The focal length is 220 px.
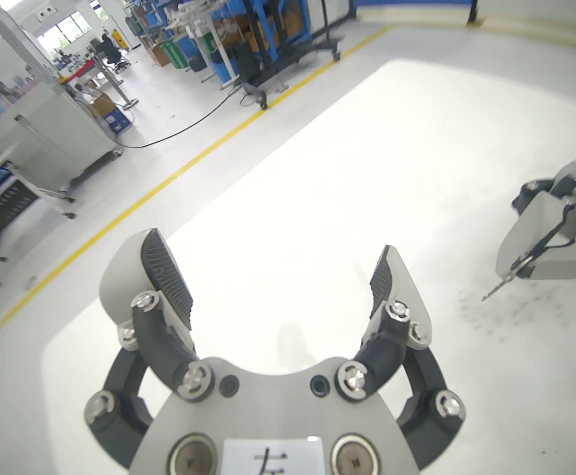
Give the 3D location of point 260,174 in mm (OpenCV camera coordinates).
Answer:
(-38, -125, 422)

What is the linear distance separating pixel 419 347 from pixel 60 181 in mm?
3366

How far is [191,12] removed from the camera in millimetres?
2014

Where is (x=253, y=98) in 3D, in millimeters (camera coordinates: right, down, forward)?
(-284, -1491, 2246)

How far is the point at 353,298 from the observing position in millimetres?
259

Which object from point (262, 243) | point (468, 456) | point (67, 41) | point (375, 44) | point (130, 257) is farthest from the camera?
point (67, 41)

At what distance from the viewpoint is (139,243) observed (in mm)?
93

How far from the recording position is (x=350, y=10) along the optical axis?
241.2cm

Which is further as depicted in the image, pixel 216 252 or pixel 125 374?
pixel 216 252

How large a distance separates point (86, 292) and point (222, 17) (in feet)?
10.241

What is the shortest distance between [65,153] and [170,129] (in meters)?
1.127

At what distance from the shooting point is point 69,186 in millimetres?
2388

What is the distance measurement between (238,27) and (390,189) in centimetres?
305.1

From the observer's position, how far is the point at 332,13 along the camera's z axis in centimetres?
232.3

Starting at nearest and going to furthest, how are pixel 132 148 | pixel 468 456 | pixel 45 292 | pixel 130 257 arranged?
pixel 130 257
pixel 468 456
pixel 45 292
pixel 132 148

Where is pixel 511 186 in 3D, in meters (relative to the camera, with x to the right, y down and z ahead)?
(0.315, -0.070, 0.269)

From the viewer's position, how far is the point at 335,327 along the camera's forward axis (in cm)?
24.9

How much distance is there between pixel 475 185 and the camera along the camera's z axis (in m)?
0.286

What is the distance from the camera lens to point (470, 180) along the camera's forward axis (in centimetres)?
29.2

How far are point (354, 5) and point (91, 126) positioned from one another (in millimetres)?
3341

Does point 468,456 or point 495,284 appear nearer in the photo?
point 468,456

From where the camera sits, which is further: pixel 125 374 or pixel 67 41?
pixel 67 41

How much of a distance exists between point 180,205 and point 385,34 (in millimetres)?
2697
